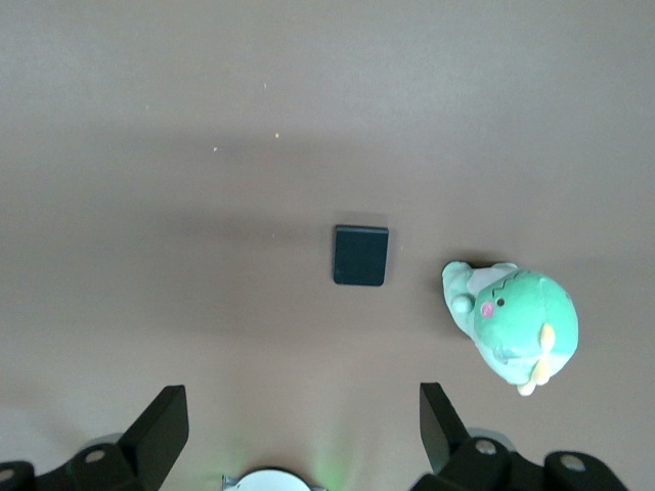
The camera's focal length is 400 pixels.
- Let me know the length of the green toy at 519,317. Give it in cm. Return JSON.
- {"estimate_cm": 15.1}
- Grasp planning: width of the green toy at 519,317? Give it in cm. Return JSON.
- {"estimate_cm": 10.3}
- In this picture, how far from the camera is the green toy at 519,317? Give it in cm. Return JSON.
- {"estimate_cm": 39.1}
